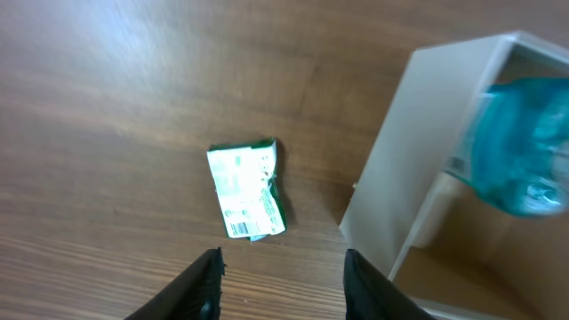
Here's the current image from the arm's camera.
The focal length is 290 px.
The planar move that aligns the end effector with the blue mouthwash bottle is 5 inches to the right and 0 inches up.
The axial distance from the jaws to the blue mouthwash bottle is 3 inches.
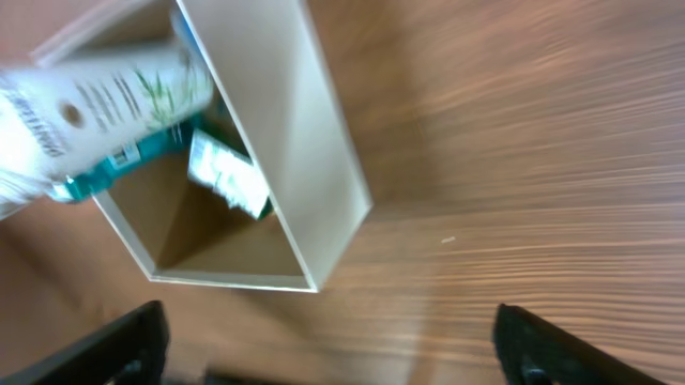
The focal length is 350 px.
The axial distance from the jaws to the box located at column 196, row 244 is 9 inches.
